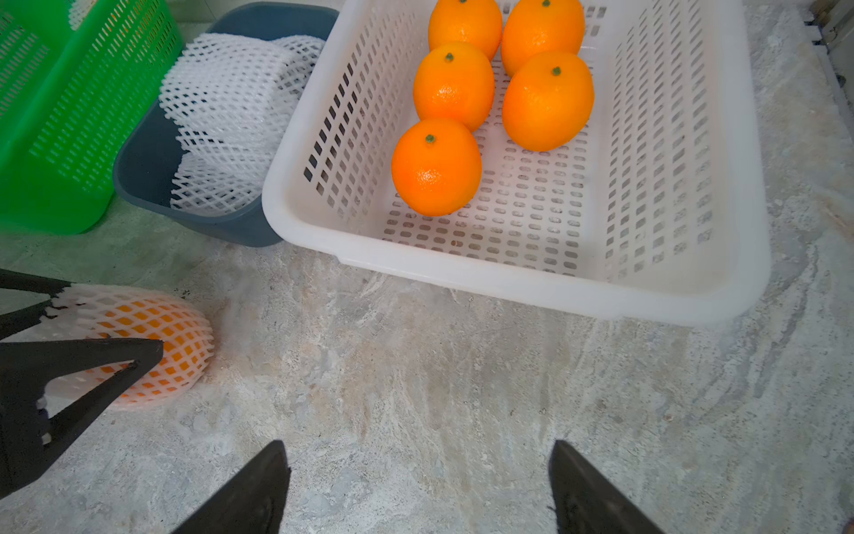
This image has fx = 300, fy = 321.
(1) With depth held fixed, what translation aligns the gripper with the bare orange seen at (x=549, y=95)?
(A) 10.9 centimetres to the right and 10.6 centimetres up
(B) 10.9 centimetres to the left and 10.6 centimetres up
(C) 10.9 centimetres to the right and 10.6 centimetres down
(D) 10.9 centimetres to the left and 10.6 centimetres down
Solution: A
(2) Before approaching the white basket seen at (x=609, y=227), how far must I move horizontally and vertically to be lined up?
(A) 15.7 centimetres to the left and 1.7 centimetres up
(B) 15.7 centimetres to the right and 1.7 centimetres up
Solution: B
(3) How should the TCP move vertically in its camera image, up or down, to point straight at the green basket seen at (x=78, y=80)?
(A) up
(B) down
Solution: A
